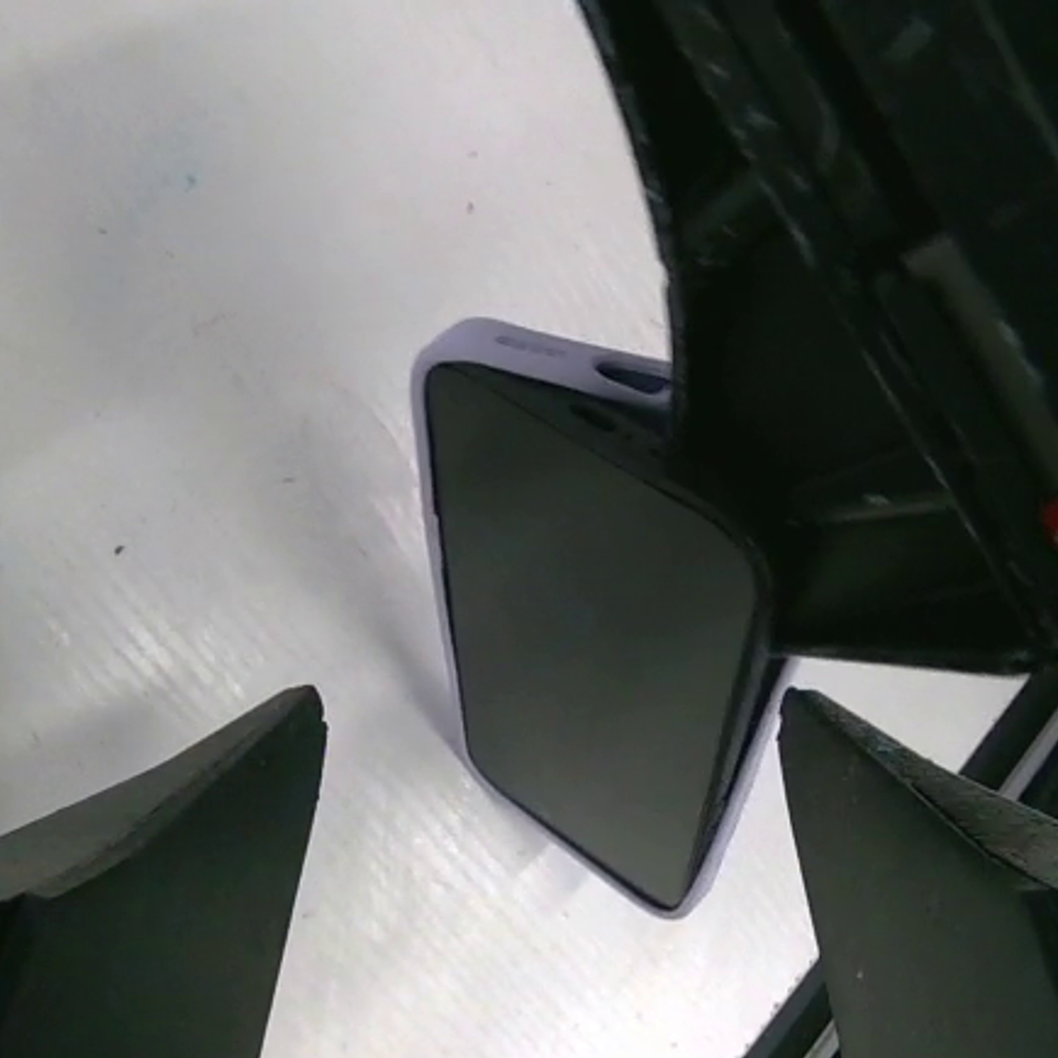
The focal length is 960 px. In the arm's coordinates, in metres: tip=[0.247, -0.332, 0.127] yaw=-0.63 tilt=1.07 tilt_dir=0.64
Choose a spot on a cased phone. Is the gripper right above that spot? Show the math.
Cased phone: pixel (608, 598)
Spot straight below the gripper: (349, 707)
Error right in the picture ~ 0.010 m
Error up in the picture ~ 0.018 m
Picture right, in the arm's axes = (cos(yaw), sin(yaw)) = (cos(-0.63), sin(-0.63)) = (0.808, -0.589)
Picture up, in the arm's axes = (-sin(yaw), cos(yaw)) = (0.589, 0.808)
Move = error right * picture right + error up * picture up = 0.010 * (0.808, -0.589) + 0.018 * (0.589, 0.808) = (0.019, 0.009) m
Target = tip + move = (0.247, -0.332) + (0.019, 0.009) = (0.266, -0.323) m
Length of the move = sqrt(0.019**2 + 0.009**2) = 0.021 m
Lined up (within 0.02 m)? 0.021 >= 0.02, so no
